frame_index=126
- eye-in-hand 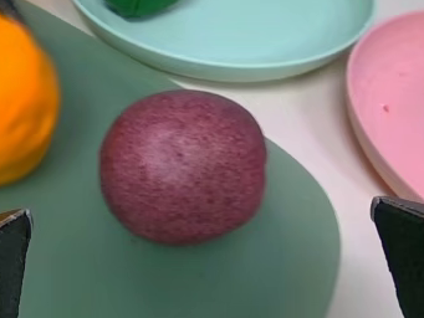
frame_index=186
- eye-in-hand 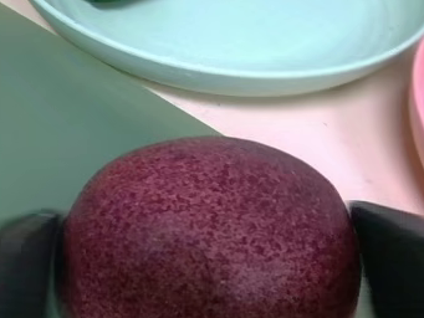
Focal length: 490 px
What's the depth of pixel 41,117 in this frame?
6.9 in

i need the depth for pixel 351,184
7.2 in

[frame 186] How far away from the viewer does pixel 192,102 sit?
7.7 in

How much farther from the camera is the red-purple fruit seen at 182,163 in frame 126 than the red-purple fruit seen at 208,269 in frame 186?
3.5 in

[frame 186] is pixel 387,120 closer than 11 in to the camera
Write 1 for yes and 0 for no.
1

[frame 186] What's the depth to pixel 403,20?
9.0 in

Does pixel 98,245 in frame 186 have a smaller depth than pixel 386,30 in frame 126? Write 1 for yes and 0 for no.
1

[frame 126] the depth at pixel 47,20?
11.5 in

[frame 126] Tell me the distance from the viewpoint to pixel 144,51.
10.3 in

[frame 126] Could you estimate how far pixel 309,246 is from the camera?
8.5 in

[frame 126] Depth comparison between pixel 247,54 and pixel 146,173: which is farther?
Pixel 247,54

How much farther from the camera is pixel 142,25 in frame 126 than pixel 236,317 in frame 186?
8.8 in

